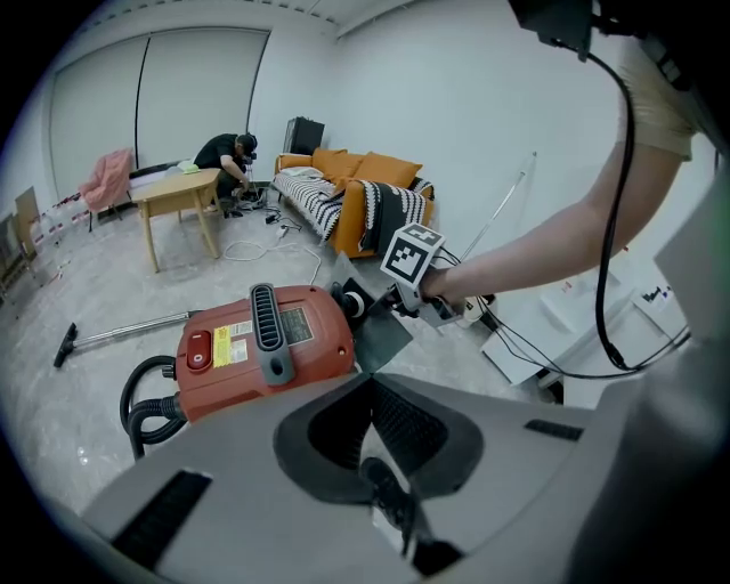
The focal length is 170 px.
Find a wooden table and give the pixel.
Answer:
(178,193)

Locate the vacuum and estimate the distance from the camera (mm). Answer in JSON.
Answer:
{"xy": [262, 349], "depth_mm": 164}

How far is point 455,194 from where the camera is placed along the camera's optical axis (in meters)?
1.010

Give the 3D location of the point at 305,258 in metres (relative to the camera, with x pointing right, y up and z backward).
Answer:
(-0.414, 0.214, -1.106)

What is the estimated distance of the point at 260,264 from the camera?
94.8 centimetres

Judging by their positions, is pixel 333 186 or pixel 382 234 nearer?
pixel 382 234

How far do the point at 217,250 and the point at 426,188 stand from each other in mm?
1469

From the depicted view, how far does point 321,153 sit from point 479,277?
6.945ft

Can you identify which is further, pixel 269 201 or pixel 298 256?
pixel 269 201

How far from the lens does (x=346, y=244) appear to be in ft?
2.882

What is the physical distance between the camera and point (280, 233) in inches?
48.91

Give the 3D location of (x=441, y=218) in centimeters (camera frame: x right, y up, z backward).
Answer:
(53.7, 52.0, -113.7)

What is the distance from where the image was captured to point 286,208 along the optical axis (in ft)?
5.633

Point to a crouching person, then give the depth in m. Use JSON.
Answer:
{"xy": [234, 154], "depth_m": 1.172}

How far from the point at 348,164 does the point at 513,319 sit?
1.605m

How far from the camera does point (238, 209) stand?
1462mm

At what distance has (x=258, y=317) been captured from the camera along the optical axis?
188mm

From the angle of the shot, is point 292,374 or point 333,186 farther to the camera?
point 333,186

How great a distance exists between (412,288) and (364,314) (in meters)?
0.158

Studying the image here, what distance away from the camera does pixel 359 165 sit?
120.0 centimetres
